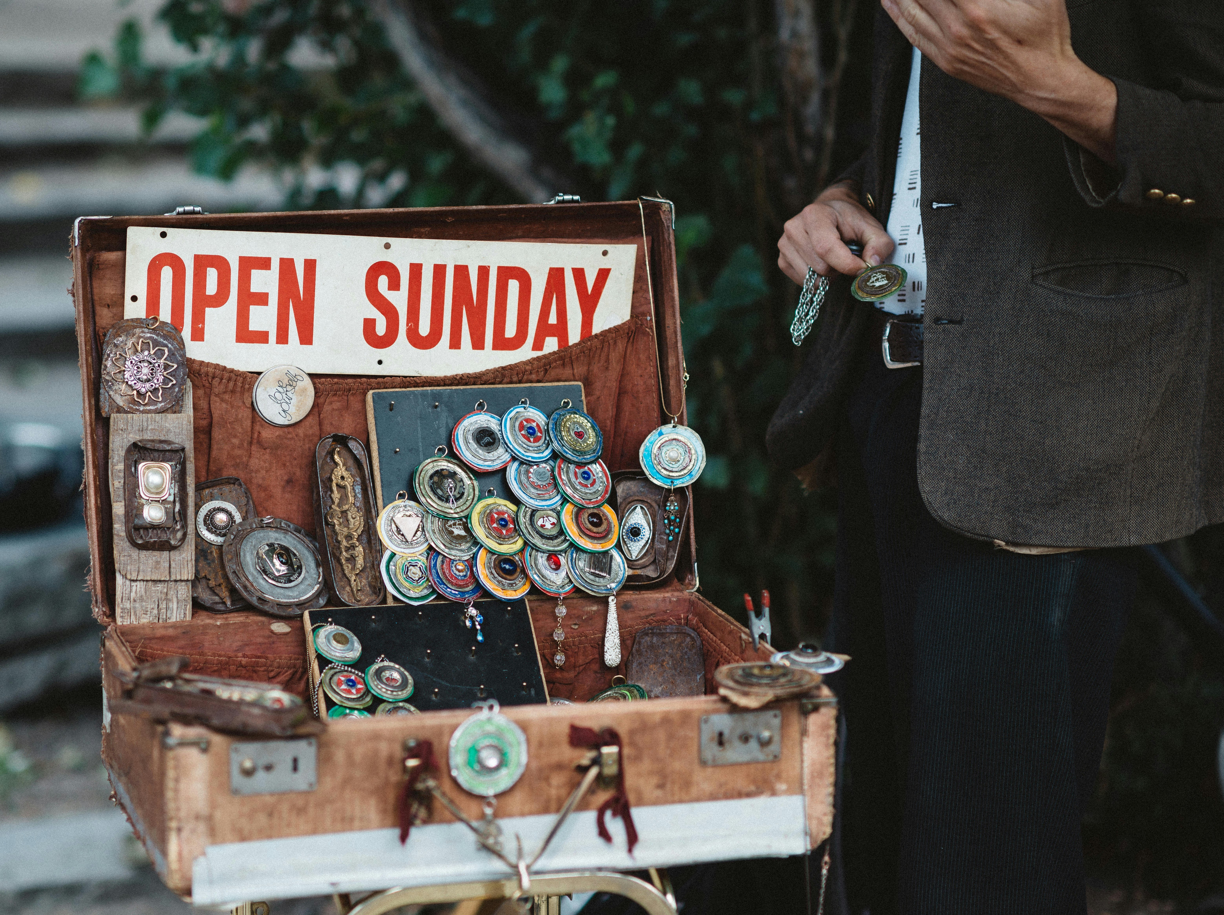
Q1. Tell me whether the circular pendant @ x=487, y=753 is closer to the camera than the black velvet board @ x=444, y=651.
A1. Yes

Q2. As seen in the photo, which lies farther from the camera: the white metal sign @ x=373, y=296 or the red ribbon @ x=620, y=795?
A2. The white metal sign

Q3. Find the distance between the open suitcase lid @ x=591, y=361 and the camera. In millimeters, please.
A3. 1614 mm

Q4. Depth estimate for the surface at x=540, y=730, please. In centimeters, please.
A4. 121.3 cm

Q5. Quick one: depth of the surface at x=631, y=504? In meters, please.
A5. 1.573 m

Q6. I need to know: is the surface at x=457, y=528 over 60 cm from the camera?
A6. Yes

